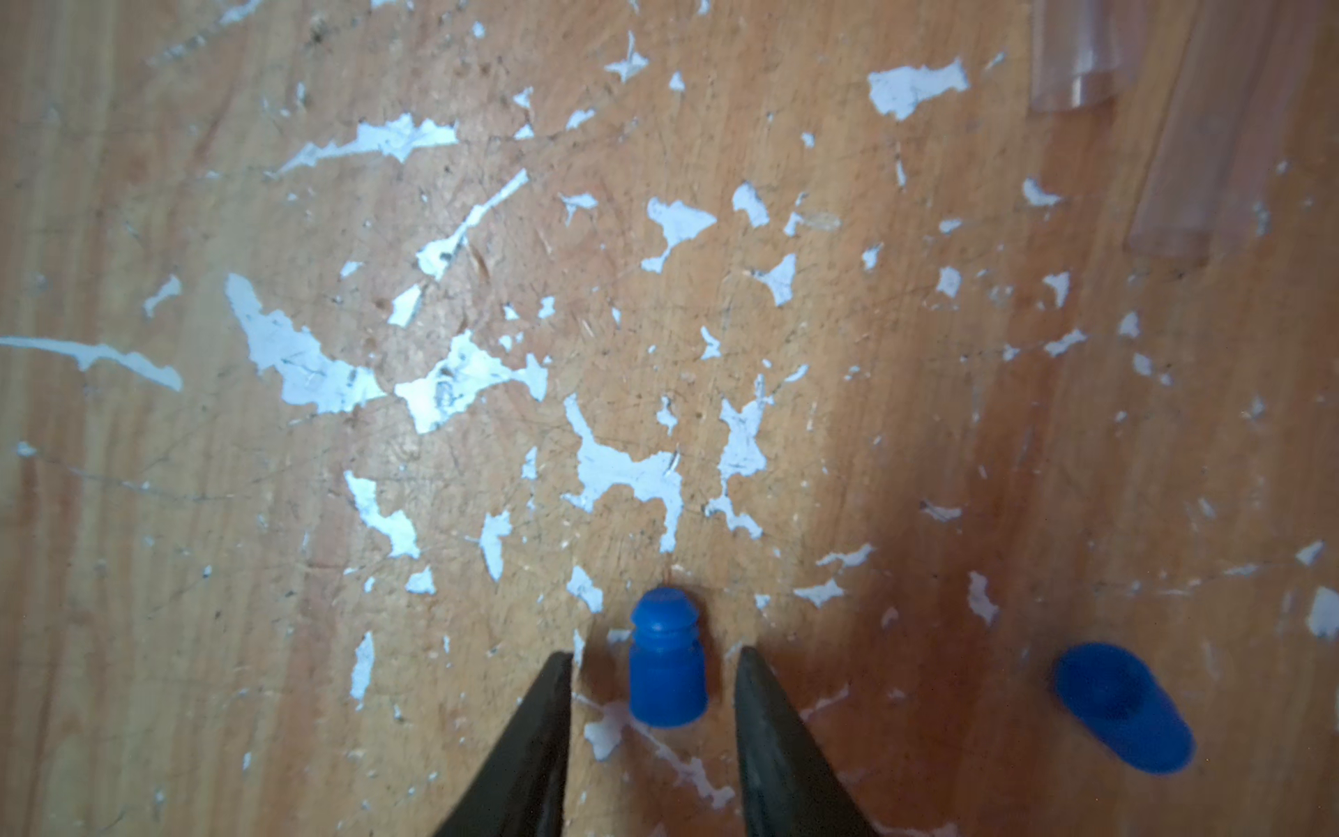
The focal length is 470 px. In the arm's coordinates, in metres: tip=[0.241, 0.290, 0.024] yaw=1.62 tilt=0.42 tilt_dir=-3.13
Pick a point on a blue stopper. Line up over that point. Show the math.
Blue stopper: at (666, 670)
Where the gripper would land: (658, 675)
Offset right in the picture ≈ 0.001 m
Offset up in the picture ≈ 0.003 m
Picture right, in the arm's axes = (cos(yaw), sin(yaw)) = (cos(1.62), sin(1.62)) = (-0.049, 0.999)
Picture up, in the arm's axes = (-sin(yaw), cos(yaw)) = (-0.999, -0.049)
Move = offset right × picture right + offset up × picture up = 0.001 × (-0.049, 0.999) + 0.003 × (-0.999, -0.049) = (-0.003, 0.001) m
Target = tip + move = (0.241, 0.290) + (-0.003, 0.001) = (0.238, 0.291) m
Distance to move = √((-0.003)² + 0.001²) = 0.003 m
Lined up already (within 0.02 m)? 0.003 < 0.02, so yes
